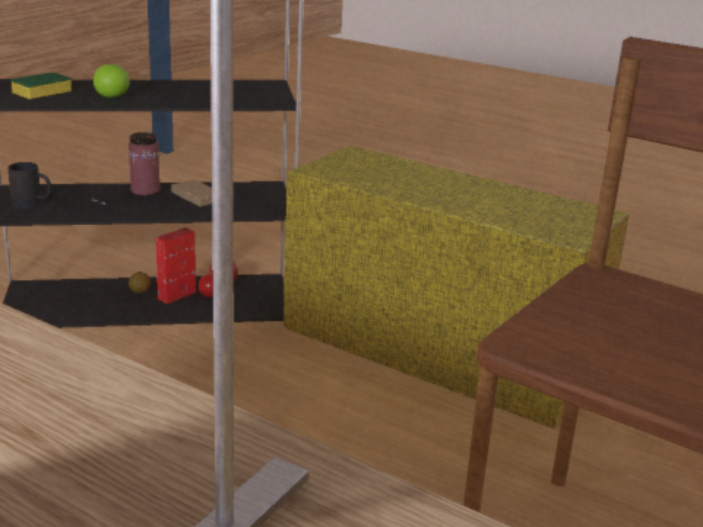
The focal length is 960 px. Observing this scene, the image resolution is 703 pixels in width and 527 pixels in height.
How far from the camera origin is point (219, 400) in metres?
0.585

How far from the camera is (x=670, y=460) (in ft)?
6.411

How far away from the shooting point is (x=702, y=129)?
149.9cm

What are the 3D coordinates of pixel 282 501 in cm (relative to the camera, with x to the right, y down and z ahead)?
(-4.8, 16.5, 66.4)

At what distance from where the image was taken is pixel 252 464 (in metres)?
0.707

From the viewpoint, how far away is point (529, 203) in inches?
81.83

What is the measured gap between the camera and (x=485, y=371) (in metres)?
1.393

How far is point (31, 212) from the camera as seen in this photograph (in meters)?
2.242

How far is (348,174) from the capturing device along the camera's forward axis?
219.3cm

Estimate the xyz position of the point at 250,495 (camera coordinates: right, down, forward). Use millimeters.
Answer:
(-69, 159, 657)

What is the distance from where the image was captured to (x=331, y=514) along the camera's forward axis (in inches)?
26.06
